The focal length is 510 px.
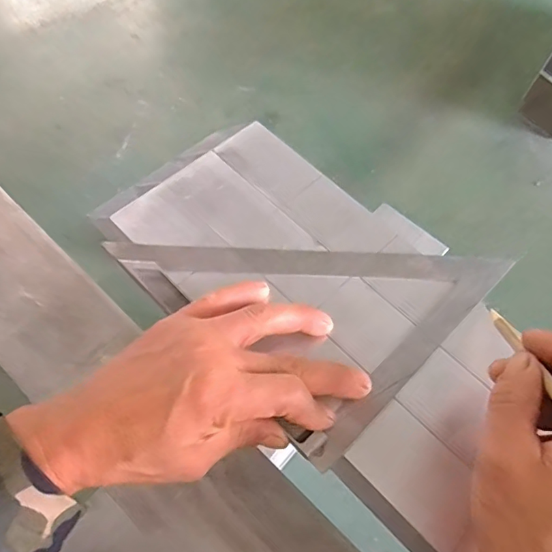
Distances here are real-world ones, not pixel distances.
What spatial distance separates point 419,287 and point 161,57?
1.077 m

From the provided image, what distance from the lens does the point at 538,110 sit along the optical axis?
1171 millimetres

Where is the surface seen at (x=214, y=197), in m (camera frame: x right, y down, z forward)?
(-0.047, -0.060, 0.390)

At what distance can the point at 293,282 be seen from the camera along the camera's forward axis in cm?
36.3

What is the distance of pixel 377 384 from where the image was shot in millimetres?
329

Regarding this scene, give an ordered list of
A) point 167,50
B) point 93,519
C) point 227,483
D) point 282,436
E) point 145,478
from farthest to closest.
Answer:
1. point 167,50
2. point 93,519
3. point 227,483
4. point 282,436
5. point 145,478

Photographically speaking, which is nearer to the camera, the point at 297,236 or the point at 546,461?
the point at 546,461

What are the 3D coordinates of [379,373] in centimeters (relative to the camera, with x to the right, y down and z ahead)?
(6.8, 6.4, 33.3)

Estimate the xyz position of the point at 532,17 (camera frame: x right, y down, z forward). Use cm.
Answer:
(69.0, -69.5, 137.0)

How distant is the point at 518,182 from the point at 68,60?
3.509 ft

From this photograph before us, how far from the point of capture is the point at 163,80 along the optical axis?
1.188 m

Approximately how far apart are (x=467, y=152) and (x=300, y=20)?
1.790 ft

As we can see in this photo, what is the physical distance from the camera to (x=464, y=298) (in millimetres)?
362

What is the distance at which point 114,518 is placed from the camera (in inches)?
18.01

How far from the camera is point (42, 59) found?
117.6cm

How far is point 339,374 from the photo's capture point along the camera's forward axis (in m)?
0.306

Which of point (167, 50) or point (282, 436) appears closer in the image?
point (282, 436)

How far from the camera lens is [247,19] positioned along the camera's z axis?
4.230 feet

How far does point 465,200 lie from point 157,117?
69.8 centimetres

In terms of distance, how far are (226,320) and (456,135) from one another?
103.3 centimetres

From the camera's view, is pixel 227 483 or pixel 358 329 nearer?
pixel 358 329

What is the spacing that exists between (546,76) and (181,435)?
1.207m

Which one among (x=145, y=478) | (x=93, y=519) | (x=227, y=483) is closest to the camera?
(x=145, y=478)
